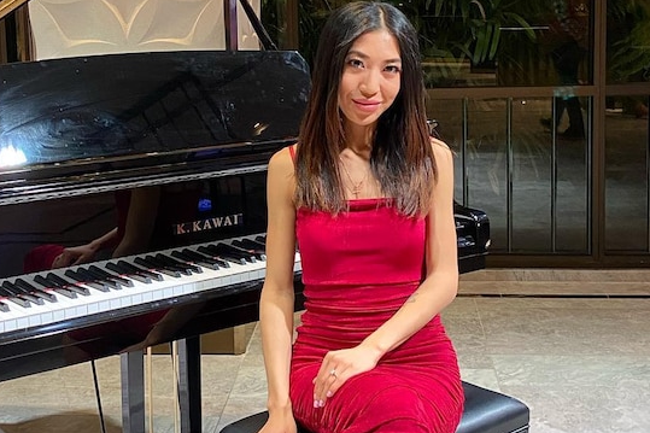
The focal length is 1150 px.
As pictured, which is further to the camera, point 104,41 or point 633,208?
point 633,208

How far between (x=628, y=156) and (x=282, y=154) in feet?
12.2

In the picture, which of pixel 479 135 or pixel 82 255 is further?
pixel 479 135

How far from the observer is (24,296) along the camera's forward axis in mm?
2270

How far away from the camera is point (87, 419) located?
380 cm

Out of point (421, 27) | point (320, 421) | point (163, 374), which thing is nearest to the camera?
point (320, 421)

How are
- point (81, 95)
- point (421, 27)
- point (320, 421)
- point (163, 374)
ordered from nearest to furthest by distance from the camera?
point (320, 421) < point (81, 95) < point (163, 374) < point (421, 27)

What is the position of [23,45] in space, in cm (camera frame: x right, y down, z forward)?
(-144, -82, 553)

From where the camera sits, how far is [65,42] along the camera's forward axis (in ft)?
14.5

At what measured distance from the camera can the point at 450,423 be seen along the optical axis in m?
2.09

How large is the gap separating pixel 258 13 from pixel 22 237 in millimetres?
2899

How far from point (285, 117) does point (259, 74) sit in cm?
16

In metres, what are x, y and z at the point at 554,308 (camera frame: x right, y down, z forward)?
(1.00, 0.40, 5.07)

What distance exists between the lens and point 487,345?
14.9 feet

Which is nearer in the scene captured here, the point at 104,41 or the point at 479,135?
the point at 104,41

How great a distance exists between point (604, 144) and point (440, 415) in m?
3.77

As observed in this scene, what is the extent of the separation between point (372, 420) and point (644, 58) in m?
3.98

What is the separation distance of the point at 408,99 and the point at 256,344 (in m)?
2.58

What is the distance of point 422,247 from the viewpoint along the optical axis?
2273 mm

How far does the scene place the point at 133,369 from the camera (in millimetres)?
2770

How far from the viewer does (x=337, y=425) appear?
2.03 m

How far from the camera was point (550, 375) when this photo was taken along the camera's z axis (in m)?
4.15

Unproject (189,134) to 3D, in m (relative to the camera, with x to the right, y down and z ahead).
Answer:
(-0.33, -0.20, 2.82)
